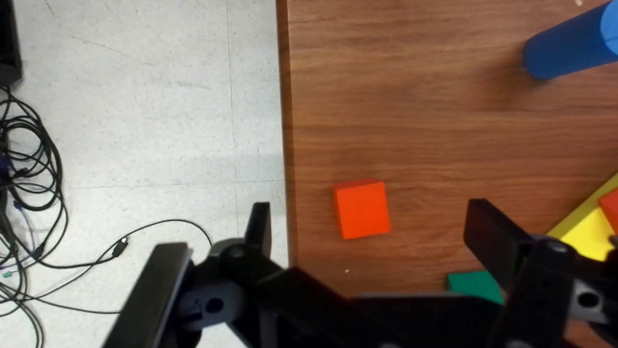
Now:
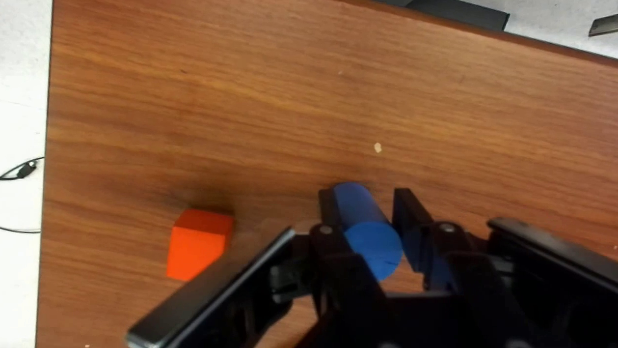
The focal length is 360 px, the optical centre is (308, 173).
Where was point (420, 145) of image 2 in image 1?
out of view
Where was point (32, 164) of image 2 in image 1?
[124, 241]
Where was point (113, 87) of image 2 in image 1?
[343, 16]
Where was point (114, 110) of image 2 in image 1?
[347, 36]
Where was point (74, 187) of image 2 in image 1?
[322, 115]
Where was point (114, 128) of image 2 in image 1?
[349, 51]
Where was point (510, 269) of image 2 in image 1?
on the gripper
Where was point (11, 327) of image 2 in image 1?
out of view
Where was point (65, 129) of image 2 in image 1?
[309, 64]
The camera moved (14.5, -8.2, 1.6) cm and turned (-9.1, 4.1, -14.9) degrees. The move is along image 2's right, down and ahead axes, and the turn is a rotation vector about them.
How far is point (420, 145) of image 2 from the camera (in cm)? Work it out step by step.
Same point in image 1: out of view, so can't triangulate
Estimated depth ≈ 21.2 cm
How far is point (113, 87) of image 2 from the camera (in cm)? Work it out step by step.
Same point in image 1: (343, 16)
Lens distortion: small
Corrected for the turn = (343, 16) rotated by (9.1, -4.1, 14.9) degrees = (369, -43)
Parallax in x = 369 - 113 = 256 px
Pixels from centre = 369 - 308 = 61 px
Depth = (focal length * move right - pixels from centre * move ahead) / parallax = (360 * 14.5 - 61 * 1.6) / 256 = (5220 - 97.6) / 256 = 5122.4 / 256 = 20.0 cm
